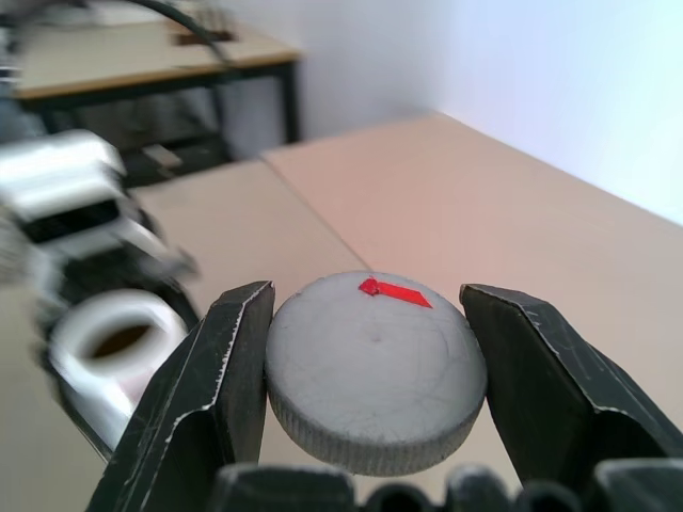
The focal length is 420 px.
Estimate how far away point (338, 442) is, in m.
0.072
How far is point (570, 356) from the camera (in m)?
0.063
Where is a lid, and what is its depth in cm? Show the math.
Position in the image: (374, 368)
Edge pixels: (266, 374), (486, 374)
Span in pixels = 486 − 266 = 220 px
Actual span ≈ 4.3 cm
Distance from the camera = focal length × actual span ÷ span in pixels = 420 × 4.3 ÷ 220 = 8.2 cm
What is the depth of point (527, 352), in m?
0.070
